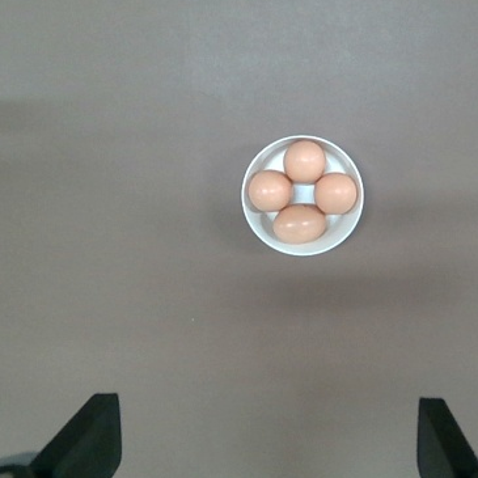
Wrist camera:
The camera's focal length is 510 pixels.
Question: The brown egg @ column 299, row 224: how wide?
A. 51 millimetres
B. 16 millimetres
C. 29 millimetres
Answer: A

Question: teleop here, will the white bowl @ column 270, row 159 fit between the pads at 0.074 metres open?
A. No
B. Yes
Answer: A

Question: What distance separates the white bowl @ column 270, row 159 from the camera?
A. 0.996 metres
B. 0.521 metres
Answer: B

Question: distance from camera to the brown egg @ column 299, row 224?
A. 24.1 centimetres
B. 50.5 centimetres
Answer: B

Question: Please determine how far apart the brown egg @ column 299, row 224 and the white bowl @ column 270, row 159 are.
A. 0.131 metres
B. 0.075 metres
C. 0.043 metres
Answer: B

